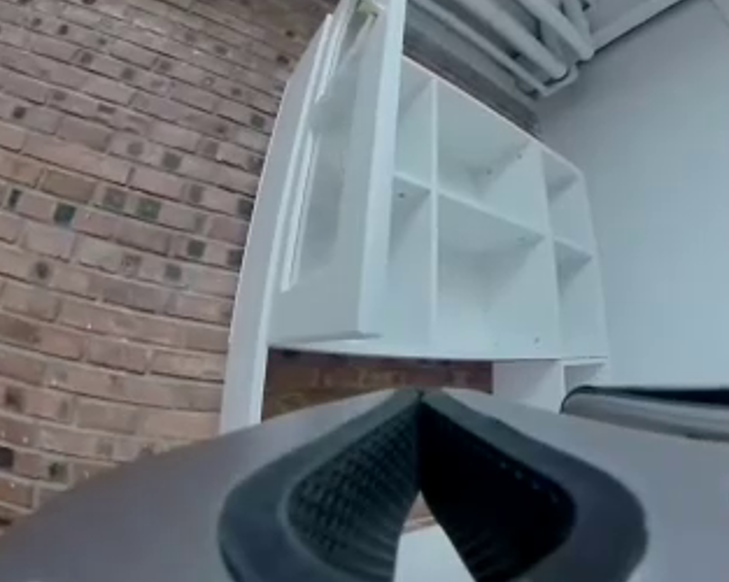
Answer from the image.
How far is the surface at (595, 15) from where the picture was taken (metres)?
About 1.170m.

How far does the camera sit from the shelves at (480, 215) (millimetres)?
About 775mm.

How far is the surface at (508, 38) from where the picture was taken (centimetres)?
About 112.9cm.

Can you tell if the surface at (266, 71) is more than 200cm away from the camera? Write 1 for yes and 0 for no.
0

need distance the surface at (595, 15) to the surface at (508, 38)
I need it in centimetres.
About 63.1cm.

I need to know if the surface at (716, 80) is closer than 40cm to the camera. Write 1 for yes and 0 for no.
0

